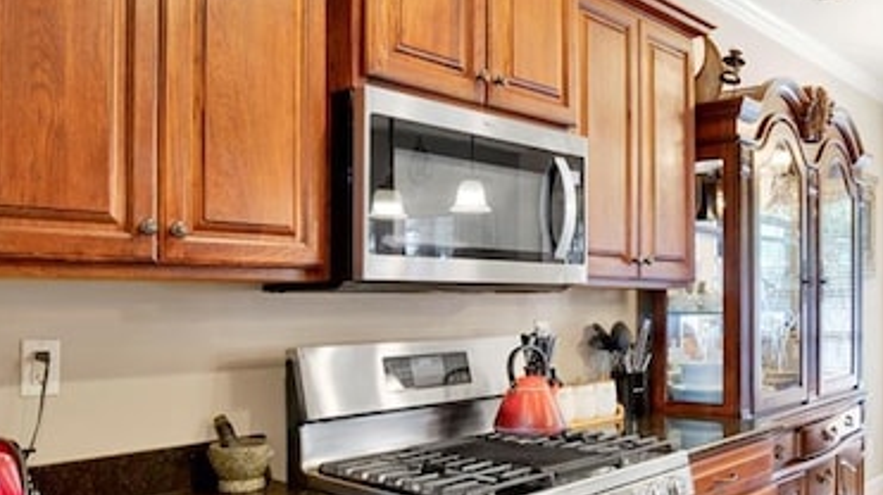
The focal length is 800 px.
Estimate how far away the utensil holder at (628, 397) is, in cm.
317.4
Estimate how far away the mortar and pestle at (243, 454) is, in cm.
185.1
